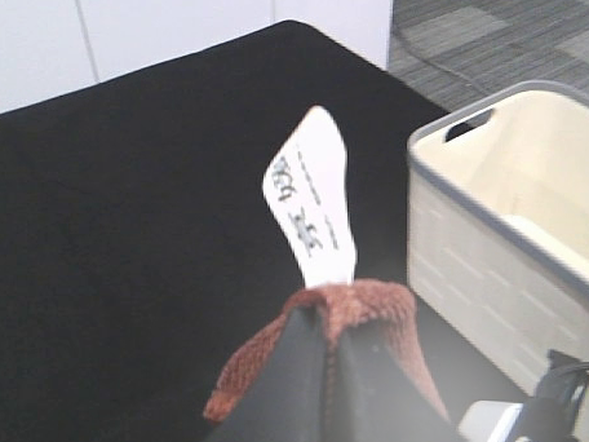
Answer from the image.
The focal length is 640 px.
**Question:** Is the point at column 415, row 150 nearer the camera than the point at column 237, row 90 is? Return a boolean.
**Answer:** true

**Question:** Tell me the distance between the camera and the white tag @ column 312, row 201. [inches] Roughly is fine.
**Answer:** approx. 5 inches

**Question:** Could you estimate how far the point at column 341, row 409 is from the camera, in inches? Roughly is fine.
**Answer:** approx. 4 inches

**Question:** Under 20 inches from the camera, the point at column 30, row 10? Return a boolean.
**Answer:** false

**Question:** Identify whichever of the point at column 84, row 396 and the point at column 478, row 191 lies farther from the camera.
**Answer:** the point at column 478, row 191

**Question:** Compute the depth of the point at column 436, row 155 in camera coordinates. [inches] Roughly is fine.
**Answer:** approx. 29 inches

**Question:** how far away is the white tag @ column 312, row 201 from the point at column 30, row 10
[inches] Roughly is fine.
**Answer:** approx. 41 inches

